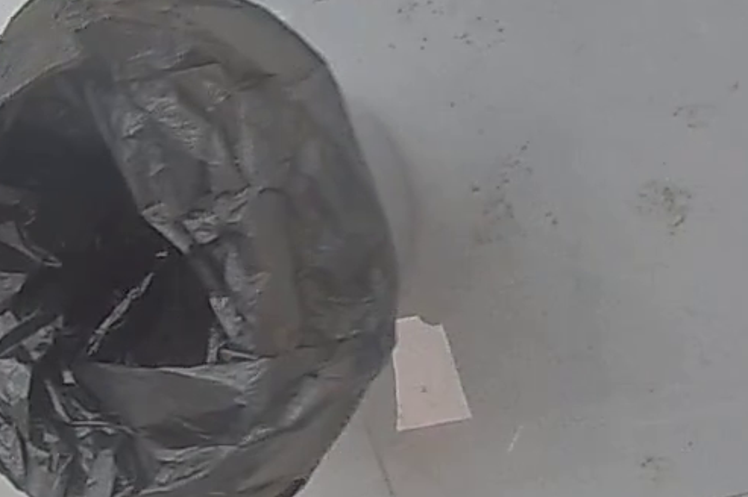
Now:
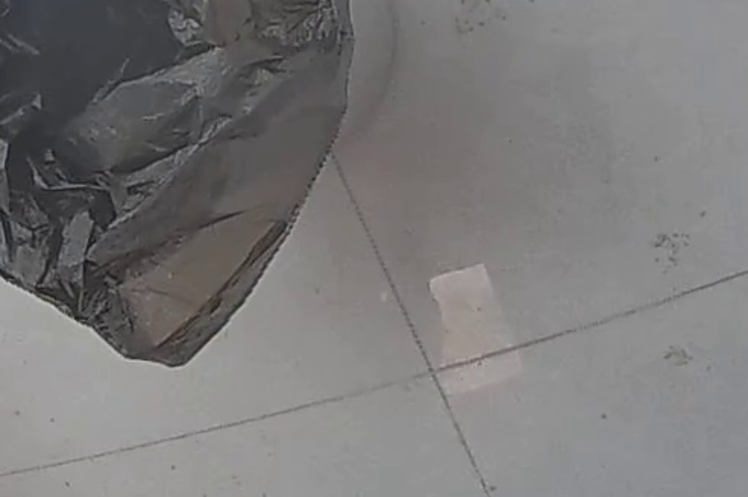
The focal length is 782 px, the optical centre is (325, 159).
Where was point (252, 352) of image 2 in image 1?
hidden
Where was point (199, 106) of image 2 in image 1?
[243, 411]
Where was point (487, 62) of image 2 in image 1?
[503, 275]
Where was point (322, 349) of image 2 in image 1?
out of view
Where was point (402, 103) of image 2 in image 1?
[413, 298]
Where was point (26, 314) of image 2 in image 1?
hidden
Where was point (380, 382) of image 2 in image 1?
out of view
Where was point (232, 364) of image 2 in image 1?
out of view
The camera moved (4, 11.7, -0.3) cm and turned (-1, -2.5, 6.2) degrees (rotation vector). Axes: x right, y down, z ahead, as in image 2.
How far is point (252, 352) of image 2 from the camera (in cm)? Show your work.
In image 1: hidden, so can't triangulate
Depth ≈ 63.3 cm
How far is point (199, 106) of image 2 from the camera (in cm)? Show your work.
In image 1: (243, 411)
Lens distortion: small
With the camera's turn undone = (243, 411) rotated by (1, 2.5, -6.2) degrees = (304, 401)
Shift in y = 401 - 106 = 295 px
Pixels from centre = 401 - 159 = 242 px
Depth = (focal length * move down - pixels from centre * move ahead) / shift = (782 * 11.7 - 242 * (-0.3)) / 295 = (9149.4 - (-72.6)) / 295 = 9222 / 295 = 31.3 cm
